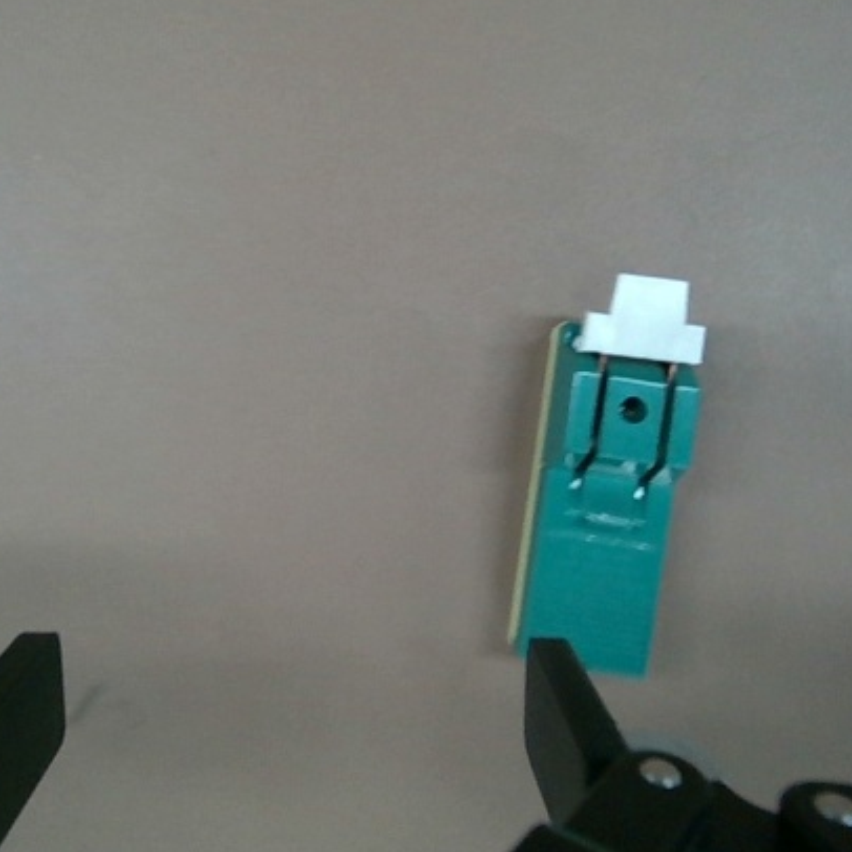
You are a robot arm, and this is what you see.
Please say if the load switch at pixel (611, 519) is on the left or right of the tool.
right
